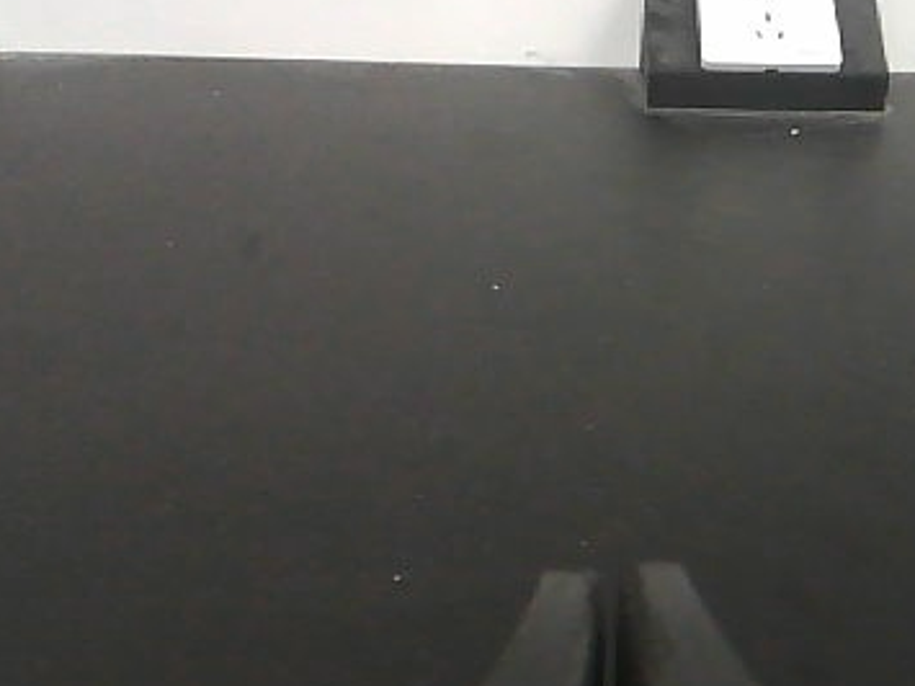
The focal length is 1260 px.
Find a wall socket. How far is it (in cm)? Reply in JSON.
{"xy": [769, 16], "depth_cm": 78.1}
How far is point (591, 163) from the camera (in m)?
0.681
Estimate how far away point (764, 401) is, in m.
0.465
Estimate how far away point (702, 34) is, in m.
0.771
